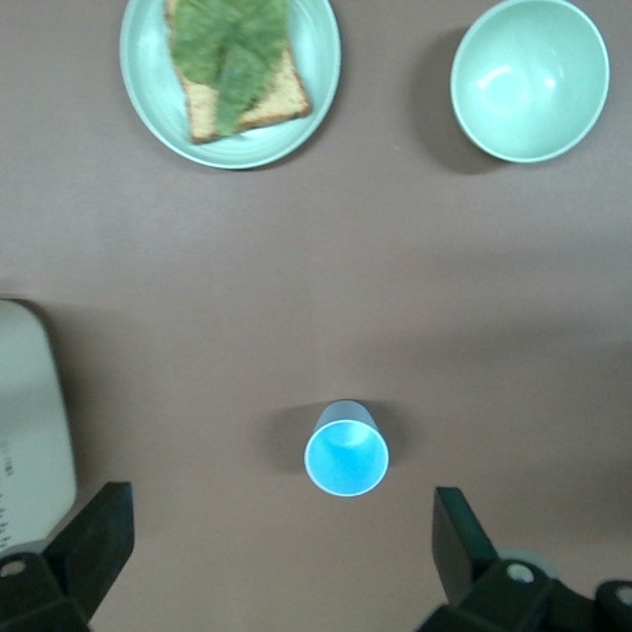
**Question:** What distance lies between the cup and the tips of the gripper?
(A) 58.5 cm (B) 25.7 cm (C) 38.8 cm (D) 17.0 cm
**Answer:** (C)

